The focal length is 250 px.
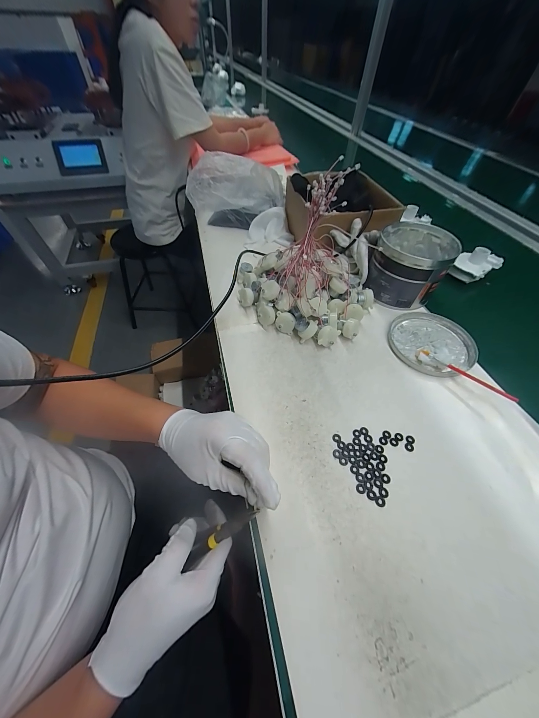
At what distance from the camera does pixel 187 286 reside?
138.1 cm

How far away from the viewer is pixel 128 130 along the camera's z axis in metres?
0.79

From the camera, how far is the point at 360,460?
296 millimetres

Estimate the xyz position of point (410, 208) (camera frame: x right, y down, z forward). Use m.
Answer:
(0.348, -0.372, 0.611)

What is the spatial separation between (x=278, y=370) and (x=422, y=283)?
282 millimetres

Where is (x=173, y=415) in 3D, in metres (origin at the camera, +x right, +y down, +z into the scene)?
(-0.116, 0.069, 0.299)

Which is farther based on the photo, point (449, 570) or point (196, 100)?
point (196, 100)

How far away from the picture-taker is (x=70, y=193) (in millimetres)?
1124

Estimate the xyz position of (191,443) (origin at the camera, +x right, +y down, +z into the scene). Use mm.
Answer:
(-81, 88, 257)

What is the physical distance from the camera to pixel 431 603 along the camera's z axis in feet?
0.73

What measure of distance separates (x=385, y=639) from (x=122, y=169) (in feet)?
5.16

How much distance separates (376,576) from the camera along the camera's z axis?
0.764 feet

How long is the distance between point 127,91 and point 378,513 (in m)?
1.19

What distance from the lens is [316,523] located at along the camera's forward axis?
257mm

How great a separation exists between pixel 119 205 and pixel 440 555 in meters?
1.58

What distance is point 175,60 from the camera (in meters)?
0.66

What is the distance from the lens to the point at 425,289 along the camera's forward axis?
0.42 metres

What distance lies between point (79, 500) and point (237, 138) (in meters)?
1.10

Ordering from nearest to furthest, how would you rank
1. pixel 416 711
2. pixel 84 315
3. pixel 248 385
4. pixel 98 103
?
pixel 416 711
pixel 248 385
pixel 98 103
pixel 84 315

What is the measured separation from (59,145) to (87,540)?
150.6 centimetres

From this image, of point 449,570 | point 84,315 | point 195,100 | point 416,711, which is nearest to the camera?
point 416,711

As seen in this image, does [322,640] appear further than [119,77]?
No
